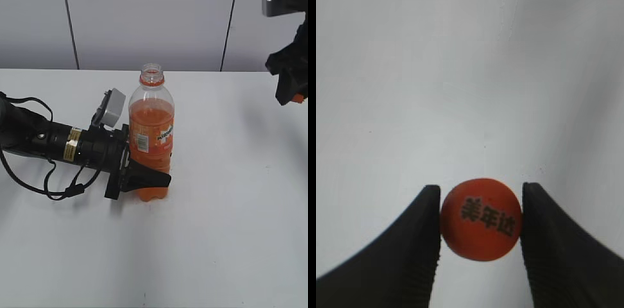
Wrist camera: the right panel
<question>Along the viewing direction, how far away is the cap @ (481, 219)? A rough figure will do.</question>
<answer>10 cm</answer>
